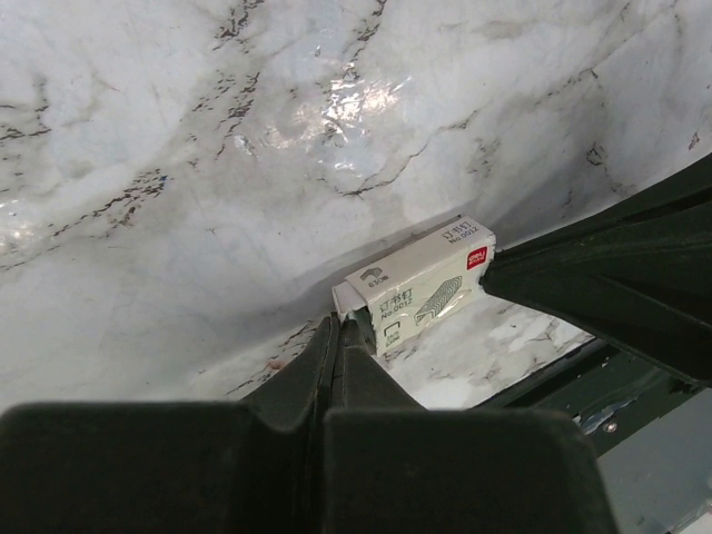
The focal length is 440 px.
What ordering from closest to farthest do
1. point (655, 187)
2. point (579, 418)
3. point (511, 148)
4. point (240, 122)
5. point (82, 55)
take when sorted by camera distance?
point (82, 55)
point (240, 122)
point (655, 187)
point (511, 148)
point (579, 418)

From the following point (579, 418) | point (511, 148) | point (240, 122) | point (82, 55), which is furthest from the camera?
point (579, 418)

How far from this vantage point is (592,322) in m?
0.157

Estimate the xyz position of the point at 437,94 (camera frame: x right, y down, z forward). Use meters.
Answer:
(0.025, -0.057, 0.138)

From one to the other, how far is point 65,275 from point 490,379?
19.9 cm

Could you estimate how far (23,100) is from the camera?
0.095m

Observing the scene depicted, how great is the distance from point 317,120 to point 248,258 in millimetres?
47

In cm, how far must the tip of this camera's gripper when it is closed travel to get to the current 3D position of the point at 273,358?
3.1

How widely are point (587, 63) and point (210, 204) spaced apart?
143 mm

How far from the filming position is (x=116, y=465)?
0.031m

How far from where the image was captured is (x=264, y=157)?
0.406 ft

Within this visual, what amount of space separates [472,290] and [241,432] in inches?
5.52

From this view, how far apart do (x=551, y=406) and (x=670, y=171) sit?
155mm

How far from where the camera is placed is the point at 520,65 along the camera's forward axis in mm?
146

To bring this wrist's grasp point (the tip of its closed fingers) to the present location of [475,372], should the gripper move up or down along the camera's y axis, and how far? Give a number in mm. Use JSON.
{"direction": "down", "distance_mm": 33}

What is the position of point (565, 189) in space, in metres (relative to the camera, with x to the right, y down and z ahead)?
(0.089, -0.035, 0.186)

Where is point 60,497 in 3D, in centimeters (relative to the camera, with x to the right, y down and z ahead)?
(-2.1, 1.6, 3.0)

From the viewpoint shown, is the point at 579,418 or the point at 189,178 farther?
the point at 579,418

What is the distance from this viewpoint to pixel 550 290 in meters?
0.156

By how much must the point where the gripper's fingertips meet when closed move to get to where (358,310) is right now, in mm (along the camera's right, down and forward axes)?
(6, -6, -6)

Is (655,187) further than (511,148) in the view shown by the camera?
No

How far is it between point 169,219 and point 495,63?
0.113m

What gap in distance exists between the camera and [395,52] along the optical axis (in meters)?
0.126

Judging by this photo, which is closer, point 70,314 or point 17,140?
point 17,140

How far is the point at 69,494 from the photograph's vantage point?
0.099ft

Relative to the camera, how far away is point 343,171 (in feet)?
0.448

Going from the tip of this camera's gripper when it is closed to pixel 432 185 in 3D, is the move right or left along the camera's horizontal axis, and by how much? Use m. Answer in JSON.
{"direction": "right", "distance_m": 0.032}
